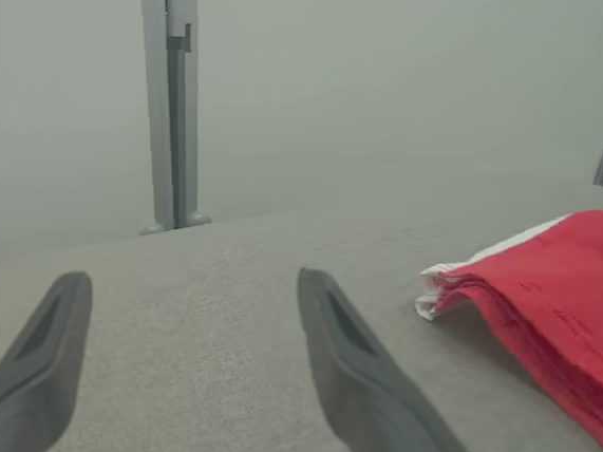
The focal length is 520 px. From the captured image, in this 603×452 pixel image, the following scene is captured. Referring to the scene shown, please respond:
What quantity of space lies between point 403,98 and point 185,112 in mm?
370

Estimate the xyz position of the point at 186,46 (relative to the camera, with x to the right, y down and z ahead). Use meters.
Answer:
(-0.146, -0.228, 0.653)

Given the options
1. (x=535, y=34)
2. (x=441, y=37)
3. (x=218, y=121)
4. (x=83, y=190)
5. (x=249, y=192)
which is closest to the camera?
(x=83, y=190)

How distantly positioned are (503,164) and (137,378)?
96.1 centimetres

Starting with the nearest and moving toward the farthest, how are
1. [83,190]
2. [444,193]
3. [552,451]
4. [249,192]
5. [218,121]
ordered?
[552,451]
[444,193]
[83,190]
[218,121]
[249,192]

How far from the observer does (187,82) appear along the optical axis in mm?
670

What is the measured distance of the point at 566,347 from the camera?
0.261 metres

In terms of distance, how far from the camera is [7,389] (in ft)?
0.221

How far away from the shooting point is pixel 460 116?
0.960m

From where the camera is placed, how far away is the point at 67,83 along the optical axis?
1.888 ft

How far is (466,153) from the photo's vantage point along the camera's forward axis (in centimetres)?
100.4

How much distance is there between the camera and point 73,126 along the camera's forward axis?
0.596 meters

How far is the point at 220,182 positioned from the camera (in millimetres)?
756

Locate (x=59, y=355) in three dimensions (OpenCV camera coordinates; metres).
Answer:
(-0.038, 0.021, 0.077)

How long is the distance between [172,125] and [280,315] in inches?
17.76

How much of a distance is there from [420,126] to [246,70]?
0.344 m

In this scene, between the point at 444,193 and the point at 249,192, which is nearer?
the point at 444,193

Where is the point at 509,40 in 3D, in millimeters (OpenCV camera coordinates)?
(340, -308, 946)

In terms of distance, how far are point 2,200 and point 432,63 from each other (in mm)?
677

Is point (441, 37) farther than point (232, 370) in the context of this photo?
Yes

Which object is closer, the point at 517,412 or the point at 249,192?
the point at 517,412

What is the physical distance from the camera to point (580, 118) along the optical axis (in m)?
1.136

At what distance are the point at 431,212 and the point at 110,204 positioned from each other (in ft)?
1.324
